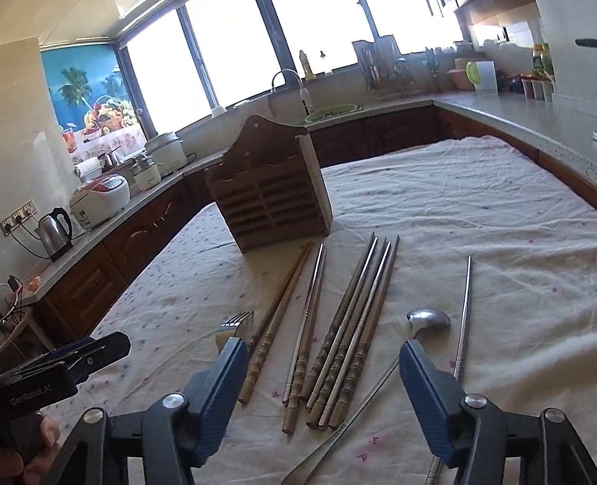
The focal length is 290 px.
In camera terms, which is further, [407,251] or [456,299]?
[407,251]

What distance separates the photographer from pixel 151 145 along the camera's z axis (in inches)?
72.88

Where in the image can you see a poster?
(86, 97)

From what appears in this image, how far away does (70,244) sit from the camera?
1.17 meters

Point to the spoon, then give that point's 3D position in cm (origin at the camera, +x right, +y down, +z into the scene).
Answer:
[430, 321], at (10.0, 6.0, 20.3)

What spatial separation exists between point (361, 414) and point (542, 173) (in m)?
0.46

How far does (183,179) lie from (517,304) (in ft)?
5.80

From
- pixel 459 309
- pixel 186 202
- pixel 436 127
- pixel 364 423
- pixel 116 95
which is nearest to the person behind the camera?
pixel 364 423

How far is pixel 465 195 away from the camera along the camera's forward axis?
1.221 feet

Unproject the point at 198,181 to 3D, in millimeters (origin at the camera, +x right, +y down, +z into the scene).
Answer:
(-602, -369, 1669)

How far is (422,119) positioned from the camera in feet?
4.06

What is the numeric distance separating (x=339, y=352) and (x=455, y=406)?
15.8 cm

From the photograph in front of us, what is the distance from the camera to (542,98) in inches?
26.92

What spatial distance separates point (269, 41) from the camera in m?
1.82

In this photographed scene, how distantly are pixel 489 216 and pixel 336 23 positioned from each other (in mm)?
2043

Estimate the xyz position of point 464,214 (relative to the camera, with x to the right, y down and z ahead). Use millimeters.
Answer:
(208, -39, 330)

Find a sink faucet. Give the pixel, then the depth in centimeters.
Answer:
(304,99), 169.7 centimeters

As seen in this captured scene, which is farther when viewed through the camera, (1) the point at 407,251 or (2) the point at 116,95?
(2) the point at 116,95

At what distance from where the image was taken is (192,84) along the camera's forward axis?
81.95 inches

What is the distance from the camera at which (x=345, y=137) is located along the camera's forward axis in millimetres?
1381
